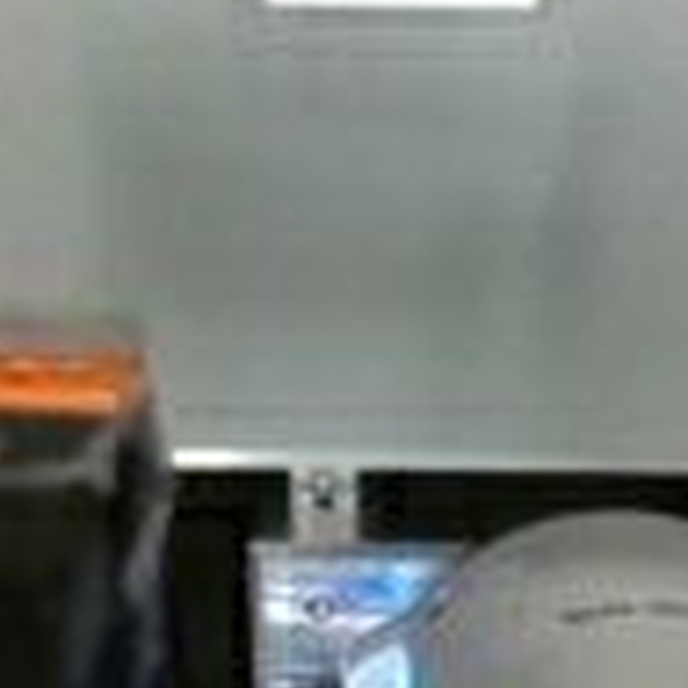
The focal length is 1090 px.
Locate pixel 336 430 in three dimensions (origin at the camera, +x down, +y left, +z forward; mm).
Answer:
(19, 2, 240)

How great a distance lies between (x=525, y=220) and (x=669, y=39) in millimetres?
43

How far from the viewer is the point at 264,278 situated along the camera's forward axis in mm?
225

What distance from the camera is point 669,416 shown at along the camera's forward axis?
23.3 centimetres

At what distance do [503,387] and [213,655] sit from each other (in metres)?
0.24

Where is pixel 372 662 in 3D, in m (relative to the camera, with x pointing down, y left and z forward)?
(0.113, -0.010, 0.390)

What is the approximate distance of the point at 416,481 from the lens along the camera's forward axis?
384 mm

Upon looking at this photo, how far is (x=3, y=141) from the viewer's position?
216mm

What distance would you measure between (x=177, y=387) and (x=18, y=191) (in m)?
0.05

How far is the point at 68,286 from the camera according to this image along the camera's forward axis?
228mm

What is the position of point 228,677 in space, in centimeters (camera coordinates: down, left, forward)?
(12.9, 4.4, 42.9)

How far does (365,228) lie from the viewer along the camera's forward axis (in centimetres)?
21.9

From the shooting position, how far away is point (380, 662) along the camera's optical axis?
38.8cm

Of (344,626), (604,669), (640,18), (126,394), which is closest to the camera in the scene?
(640,18)

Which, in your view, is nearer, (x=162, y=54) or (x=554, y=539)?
(x=162, y=54)

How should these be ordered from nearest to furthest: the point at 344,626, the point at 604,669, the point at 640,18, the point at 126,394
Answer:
the point at 640,18 → the point at 126,394 → the point at 604,669 → the point at 344,626

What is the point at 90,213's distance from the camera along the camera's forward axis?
221 mm

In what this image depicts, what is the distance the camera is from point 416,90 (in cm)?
20.7

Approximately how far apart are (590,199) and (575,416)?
49 mm

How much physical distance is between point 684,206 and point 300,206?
0.08m

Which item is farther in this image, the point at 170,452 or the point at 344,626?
the point at 344,626

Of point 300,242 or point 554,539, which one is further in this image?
point 554,539

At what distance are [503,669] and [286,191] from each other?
186mm
